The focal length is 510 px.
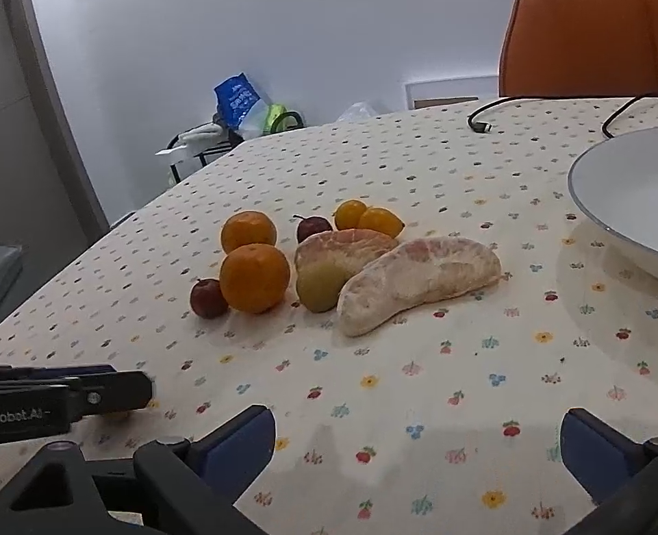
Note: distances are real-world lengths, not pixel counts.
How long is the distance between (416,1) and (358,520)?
1.785 meters

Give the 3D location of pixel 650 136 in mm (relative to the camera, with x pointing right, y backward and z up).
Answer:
(214, -289, 93)

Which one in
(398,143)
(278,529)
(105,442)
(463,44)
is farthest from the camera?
(463,44)

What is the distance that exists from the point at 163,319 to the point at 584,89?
22.18 inches

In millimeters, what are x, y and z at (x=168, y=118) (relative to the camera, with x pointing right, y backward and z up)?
(-806, -2370, 729)

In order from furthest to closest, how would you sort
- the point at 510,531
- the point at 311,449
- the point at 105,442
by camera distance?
the point at 105,442 > the point at 311,449 > the point at 510,531

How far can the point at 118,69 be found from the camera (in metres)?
2.356

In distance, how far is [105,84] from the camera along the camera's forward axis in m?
2.448

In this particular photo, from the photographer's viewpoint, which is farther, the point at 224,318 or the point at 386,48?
the point at 386,48

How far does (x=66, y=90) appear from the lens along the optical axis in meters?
2.423

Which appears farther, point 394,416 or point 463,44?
point 463,44

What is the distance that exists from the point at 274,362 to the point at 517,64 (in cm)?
50.4

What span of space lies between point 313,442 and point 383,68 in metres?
1.798

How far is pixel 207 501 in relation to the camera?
0.072 m

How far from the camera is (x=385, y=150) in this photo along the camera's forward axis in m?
0.501

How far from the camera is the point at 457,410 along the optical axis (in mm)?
193

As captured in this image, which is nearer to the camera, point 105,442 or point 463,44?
point 105,442

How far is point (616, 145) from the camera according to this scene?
11.34 inches

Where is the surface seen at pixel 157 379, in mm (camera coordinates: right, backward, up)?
(-97, -270, -61)

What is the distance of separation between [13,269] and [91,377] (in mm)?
1538

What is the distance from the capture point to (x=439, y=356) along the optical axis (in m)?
0.222

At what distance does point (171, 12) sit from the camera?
2041 millimetres

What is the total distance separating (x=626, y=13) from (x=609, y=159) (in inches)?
18.11
